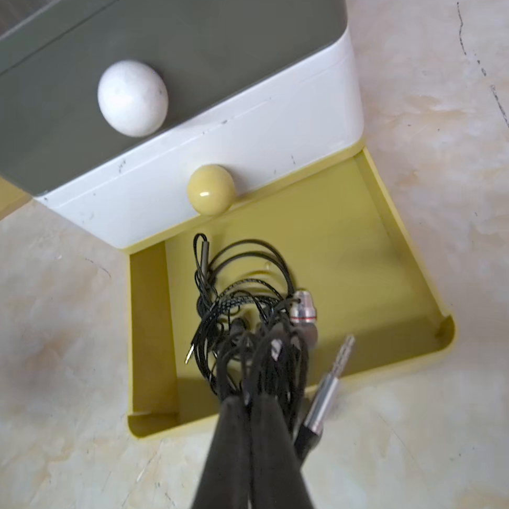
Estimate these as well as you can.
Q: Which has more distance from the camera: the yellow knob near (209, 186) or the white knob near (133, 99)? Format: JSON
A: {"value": "yellow knob"}
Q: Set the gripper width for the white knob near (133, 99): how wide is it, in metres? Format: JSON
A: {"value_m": 0.029}
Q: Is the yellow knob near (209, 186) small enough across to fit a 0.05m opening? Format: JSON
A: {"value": true}
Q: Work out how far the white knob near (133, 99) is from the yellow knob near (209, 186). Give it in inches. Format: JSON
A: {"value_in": 2.7}
